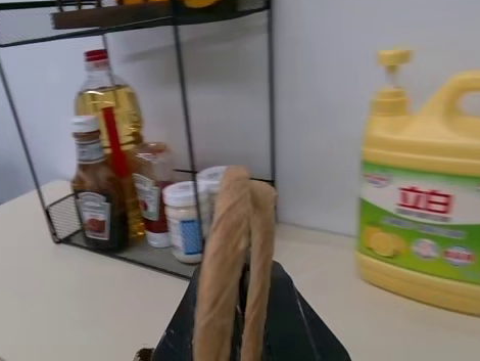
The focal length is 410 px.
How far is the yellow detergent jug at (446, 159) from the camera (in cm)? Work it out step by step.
Real size ≈ 21.8 cm
Endpoints: (426, 302), (459, 75)
Size in pixels = √((459 − 426)² + (302 − 75)²) = 229 px
Depth = focal length × real size ÷ size in pixels = 410 × 21.8 ÷ 229 = 39.0 cm
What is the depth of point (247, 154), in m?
0.579
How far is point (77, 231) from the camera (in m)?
0.653
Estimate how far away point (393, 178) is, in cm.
37.9
